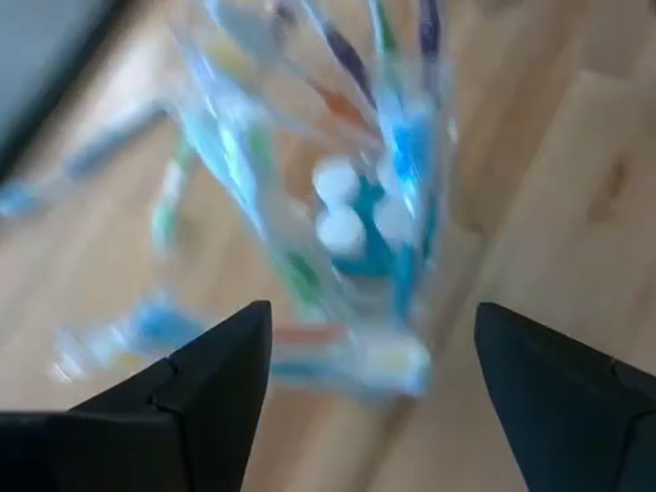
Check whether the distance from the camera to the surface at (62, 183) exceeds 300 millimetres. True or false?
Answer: True
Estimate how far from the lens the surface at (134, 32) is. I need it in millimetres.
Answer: 429 millimetres
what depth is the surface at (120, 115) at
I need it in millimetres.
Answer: 402 millimetres
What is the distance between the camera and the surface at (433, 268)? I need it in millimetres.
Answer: 300 millimetres
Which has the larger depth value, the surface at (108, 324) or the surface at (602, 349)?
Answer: The surface at (108, 324)
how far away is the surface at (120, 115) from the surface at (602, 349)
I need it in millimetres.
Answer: 421 millimetres
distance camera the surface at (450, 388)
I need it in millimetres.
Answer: 277 millimetres
